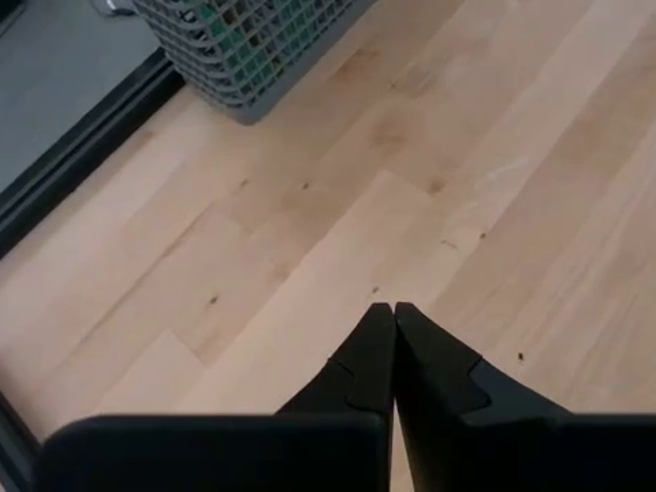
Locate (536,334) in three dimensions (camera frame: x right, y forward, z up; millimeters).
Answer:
(133, 275, -56)

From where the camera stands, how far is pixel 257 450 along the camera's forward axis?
1.39 inches

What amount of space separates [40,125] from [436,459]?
194.9 cm

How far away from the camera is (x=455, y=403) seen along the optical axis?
0.06 metres

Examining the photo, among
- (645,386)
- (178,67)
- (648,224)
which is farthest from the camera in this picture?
(178,67)

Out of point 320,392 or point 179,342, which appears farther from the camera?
point 179,342

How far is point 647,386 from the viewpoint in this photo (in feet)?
0.83

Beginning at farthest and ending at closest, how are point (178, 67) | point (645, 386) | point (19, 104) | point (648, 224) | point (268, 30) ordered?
1. point (19, 104)
2. point (178, 67)
3. point (268, 30)
4. point (648, 224)
5. point (645, 386)

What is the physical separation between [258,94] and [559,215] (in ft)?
0.82

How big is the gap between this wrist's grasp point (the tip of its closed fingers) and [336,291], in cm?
20.0

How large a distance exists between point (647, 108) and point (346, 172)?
233 millimetres

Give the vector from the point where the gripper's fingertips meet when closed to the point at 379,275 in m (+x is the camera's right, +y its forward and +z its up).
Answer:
(0.021, 0.199, 0.000)

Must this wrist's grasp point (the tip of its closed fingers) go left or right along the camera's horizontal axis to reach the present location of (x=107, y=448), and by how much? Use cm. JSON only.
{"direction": "left", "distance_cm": 3.2}

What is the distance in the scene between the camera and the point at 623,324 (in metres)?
0.27

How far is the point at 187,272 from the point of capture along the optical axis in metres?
0.33

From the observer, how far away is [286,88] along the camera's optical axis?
1.260 feet

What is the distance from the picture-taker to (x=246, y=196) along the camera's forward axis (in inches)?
13.88

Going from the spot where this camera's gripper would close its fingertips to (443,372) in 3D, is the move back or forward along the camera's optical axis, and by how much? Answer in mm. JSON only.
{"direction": "back", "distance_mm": 39}

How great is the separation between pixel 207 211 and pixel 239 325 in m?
0.10

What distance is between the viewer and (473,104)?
35.1 centimetres

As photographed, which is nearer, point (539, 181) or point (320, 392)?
point (320, 392)

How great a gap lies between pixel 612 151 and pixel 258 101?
0.28m

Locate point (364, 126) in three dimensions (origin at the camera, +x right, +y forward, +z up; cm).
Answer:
(3.0, 36.0, 9.7)

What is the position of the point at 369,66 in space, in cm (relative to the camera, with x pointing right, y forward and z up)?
(3.6, 38.4, 15.6)

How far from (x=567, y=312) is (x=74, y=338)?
34.4 centimetres

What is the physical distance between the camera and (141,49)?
1.70 meters
